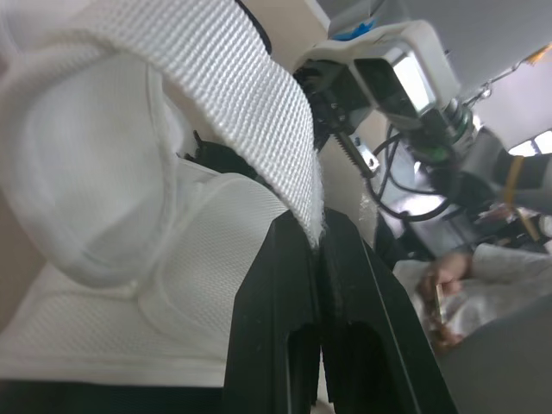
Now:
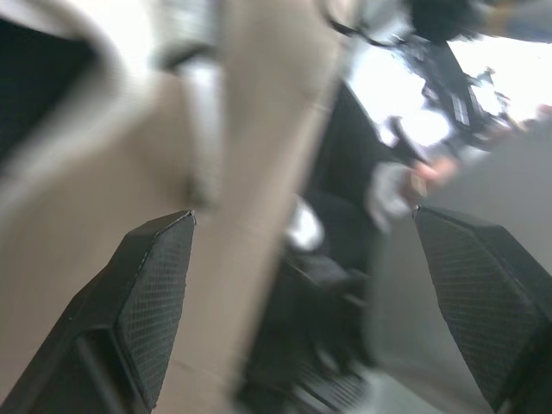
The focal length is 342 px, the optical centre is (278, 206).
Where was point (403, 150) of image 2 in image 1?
[414, 242]
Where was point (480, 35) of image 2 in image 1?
[499, 201]
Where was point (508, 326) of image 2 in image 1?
on the gripper
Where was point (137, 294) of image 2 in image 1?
on the gripper
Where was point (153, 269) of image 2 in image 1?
on the gripper
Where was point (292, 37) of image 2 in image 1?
[339, 192]
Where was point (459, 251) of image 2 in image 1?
on the gripper
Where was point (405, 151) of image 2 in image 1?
[417, 243]
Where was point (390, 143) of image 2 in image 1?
[402, 235]
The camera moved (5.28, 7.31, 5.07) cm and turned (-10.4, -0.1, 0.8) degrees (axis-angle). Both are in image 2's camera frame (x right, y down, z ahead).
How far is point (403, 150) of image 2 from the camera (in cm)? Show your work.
Same point in image 1: (414, 242)
Lens distortion: small
Without the rotation = (414, 242) rotated by (10.4, 0.1, -0.8) degrees = (414, 178)
Disparity in y = 178 − 150 = 28 px
Pixels from centre = 178 − 206 = -28 px
Depth = (focal length × move down − pixels from centre × move ahead) / disparity = (342 × 7.31 − (-28) × 5.07) / 28 = (2500.02 − (-141.96)) / 28 = 2641.98 / 28 = 94.4 cm
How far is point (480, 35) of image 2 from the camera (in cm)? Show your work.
Same point in image 1: (499, 201)
Lens distortion: small
Without the rotation = (499, 201) rotated by (10.4, 0.1, -0.8) degrees = (504, 135)
Disparity in y = 135 − 35 = 100 px
Pixels from centre = 135 − 206 = -71 px
Depth = (focal length × move down − pixels from centre × move ahead) / disparity = (342 × 7.31 − (-71) × 5.07) / 100 = (2500.02 − (-359.97)) / 100 = 2859.99 / 100 = 28.6 cm
